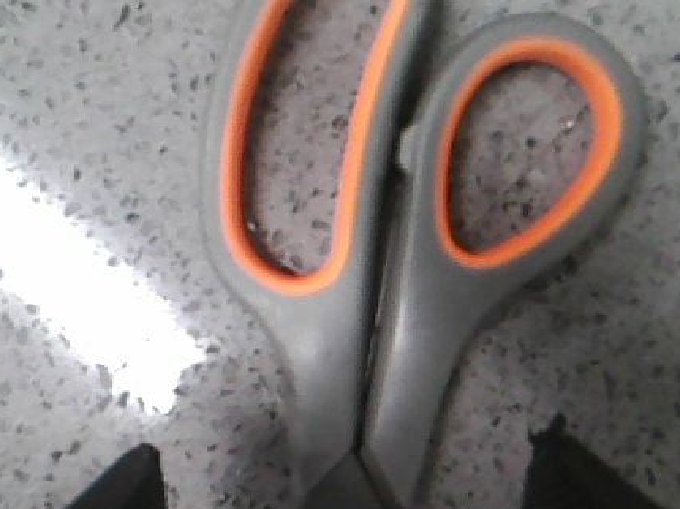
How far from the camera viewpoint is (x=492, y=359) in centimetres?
15.1

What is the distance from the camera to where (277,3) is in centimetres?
14.4

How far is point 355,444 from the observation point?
142mm

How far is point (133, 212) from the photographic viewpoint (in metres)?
0.150

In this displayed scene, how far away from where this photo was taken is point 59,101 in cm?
14.9

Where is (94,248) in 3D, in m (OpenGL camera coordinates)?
(-0.047, 0.001, -0.149)

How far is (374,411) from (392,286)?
23 millimetres

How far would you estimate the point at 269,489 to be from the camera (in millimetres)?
149

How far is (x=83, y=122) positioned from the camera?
0.150 meters

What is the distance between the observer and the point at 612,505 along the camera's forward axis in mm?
89

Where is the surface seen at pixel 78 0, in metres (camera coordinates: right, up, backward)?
(-0.049, 0.048, -0.150)

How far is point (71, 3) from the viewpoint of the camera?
0.491 ft

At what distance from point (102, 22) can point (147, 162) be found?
0.089 feet

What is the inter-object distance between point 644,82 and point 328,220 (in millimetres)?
67

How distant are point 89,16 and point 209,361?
0.226 ft

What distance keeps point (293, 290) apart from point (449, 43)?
0.186 feet

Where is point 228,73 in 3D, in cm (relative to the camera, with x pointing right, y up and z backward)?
(-2.0, 3.3, -14.3)
